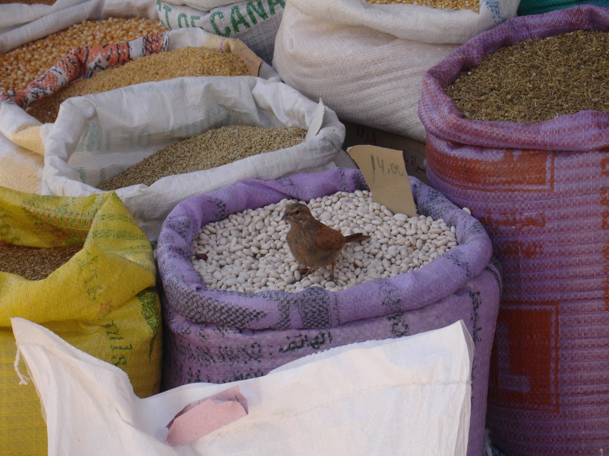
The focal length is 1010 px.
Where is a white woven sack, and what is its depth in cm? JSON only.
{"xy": [172, 120], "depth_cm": 177.0}
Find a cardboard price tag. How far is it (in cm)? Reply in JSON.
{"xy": [385, 177], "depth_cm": 145.3}
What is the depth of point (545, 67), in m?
1.49
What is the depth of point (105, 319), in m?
1.26
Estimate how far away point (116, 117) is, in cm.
170.7
